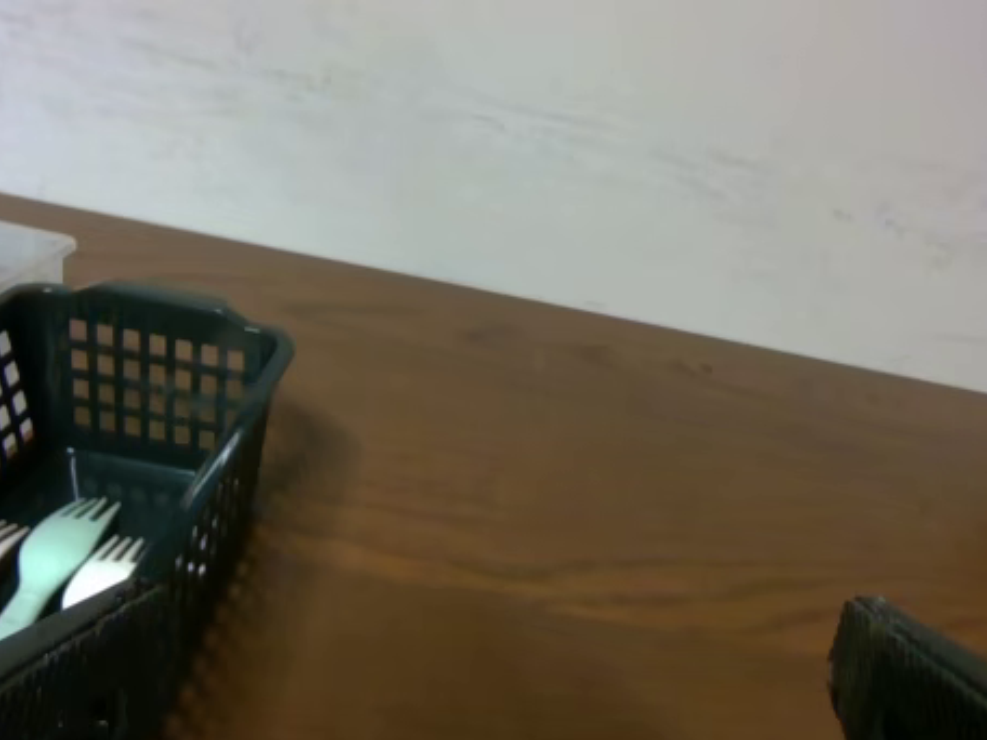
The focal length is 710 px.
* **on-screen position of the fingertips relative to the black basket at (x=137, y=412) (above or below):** below
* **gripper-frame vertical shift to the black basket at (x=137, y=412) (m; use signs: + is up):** -0.079
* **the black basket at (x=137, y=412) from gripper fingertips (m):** 0.296
